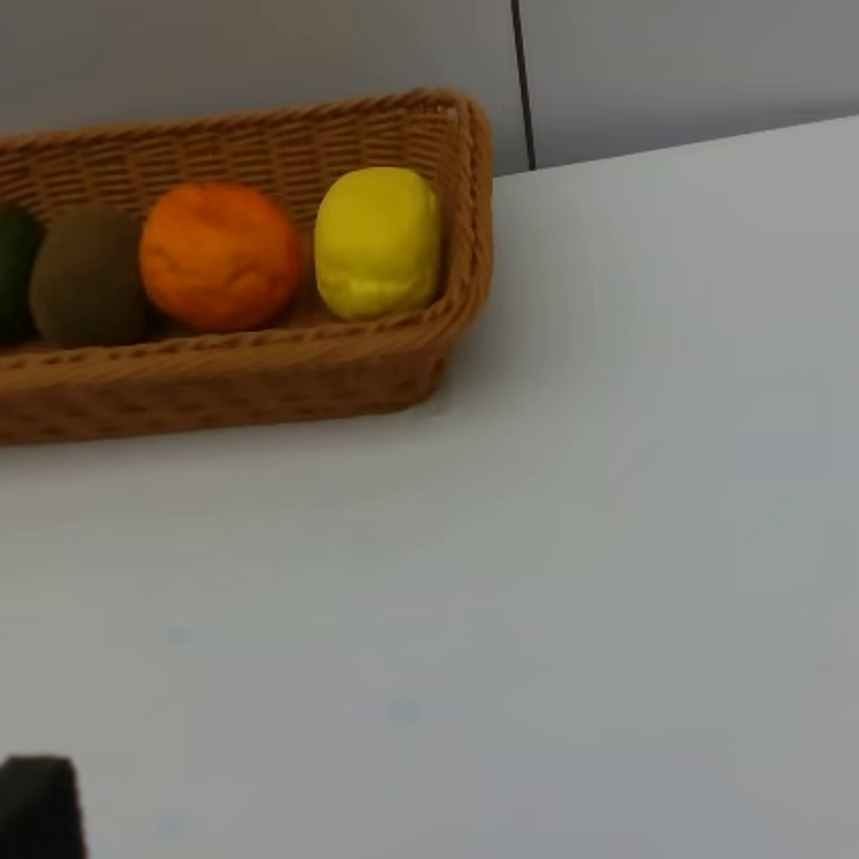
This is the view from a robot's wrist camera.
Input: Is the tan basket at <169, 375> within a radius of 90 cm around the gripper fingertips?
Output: Yes
